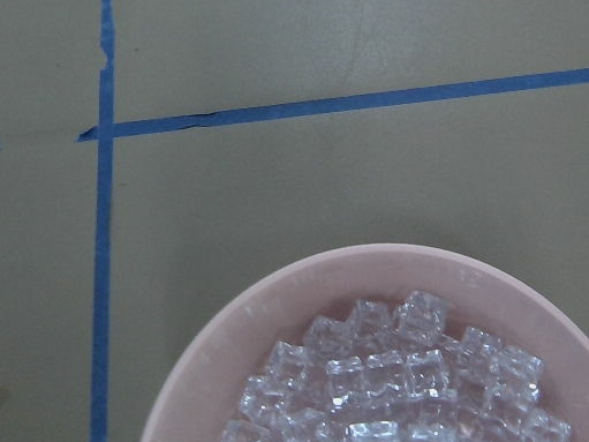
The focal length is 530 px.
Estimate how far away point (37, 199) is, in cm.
34.3
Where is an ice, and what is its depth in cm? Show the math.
Position in the image: (425, 368)
Edges: (424, 352), (429, 390)
Span in pixels = √((429 - 424)² + (390 - 352)²) = 38 px
Physical span ≈ 1.8 cm
Depth = focal length · physical span / span in pixels = 530 · 1.8 / 38 = 25.1 cm
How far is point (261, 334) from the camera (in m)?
0.267
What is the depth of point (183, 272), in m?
0.326
